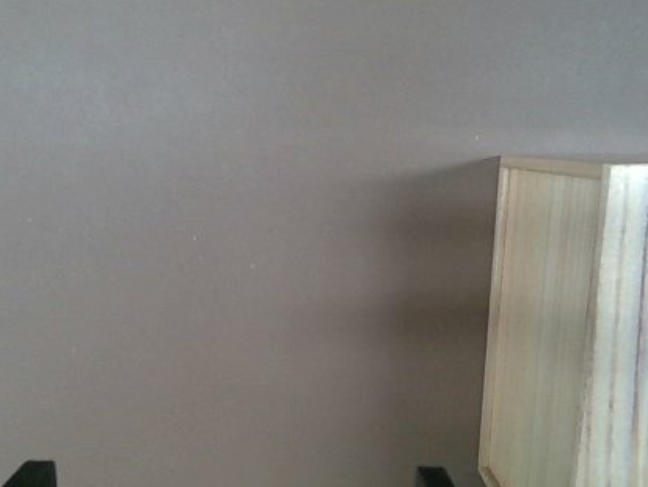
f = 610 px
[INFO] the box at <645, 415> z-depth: 0.453 meters.
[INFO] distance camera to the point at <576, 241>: 0.467 meters.
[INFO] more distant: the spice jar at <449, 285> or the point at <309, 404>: Not in this picture.
